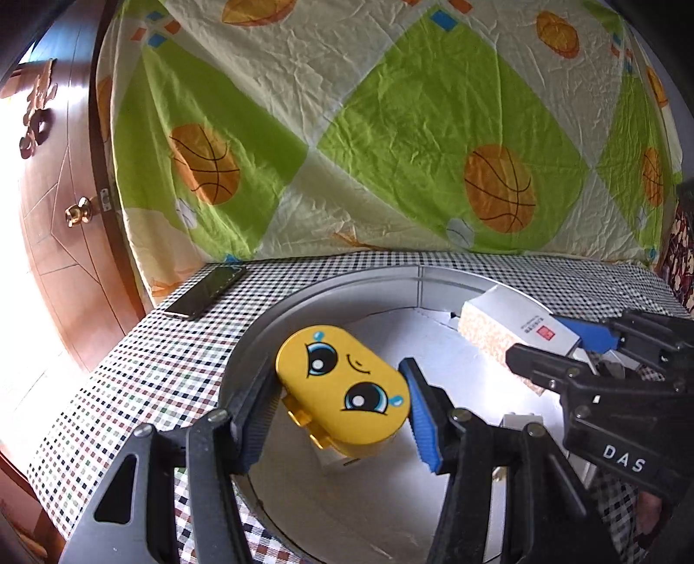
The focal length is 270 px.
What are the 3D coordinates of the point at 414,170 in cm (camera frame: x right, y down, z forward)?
(11.9, -19.9, 37.2)

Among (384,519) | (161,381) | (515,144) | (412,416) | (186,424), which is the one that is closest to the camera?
(412,416)

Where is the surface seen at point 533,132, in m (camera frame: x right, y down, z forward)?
(0.333, -0.281, 0.296)

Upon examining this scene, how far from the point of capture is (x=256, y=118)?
13.74 inches

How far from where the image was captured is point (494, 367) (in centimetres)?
20.9

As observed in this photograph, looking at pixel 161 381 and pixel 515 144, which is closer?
pixel 161 381

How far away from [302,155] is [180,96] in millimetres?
268

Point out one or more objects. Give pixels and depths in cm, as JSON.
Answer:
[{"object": "white box", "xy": [516, 326], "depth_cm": 13.1}, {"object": "dark phone", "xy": [208, 291], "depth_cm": 39.2}, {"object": "round metal tray", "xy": [347, 284], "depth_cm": 27.3}]

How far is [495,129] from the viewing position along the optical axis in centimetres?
31.0

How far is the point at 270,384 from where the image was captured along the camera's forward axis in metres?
0.10

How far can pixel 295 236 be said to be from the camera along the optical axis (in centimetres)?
45.4

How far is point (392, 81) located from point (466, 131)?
138mm

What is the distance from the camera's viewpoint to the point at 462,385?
0.20 metres

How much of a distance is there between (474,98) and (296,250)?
16.10 inches

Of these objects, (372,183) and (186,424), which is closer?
(186,424)

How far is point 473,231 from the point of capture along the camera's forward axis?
42.5 cm

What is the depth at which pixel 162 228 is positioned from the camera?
0.46m

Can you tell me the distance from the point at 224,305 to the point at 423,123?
1.330 feet
